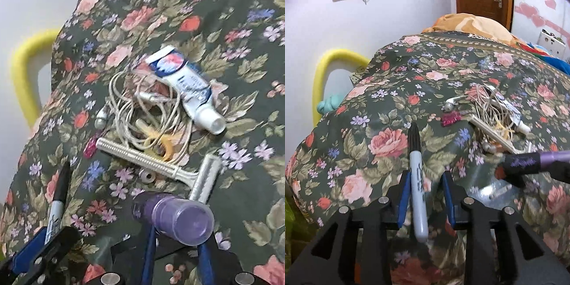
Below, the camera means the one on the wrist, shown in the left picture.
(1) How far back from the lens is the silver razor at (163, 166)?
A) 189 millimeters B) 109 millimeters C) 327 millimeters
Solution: A)
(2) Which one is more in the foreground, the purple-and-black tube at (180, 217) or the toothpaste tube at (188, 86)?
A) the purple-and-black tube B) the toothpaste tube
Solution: A)
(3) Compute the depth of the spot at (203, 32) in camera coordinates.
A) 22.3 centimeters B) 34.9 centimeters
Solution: A)
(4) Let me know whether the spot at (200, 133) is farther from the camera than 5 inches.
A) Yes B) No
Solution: A)
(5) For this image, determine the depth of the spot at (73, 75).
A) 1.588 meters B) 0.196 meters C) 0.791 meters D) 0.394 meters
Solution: D)
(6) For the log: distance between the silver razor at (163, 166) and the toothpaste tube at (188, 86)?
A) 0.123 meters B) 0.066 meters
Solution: B)
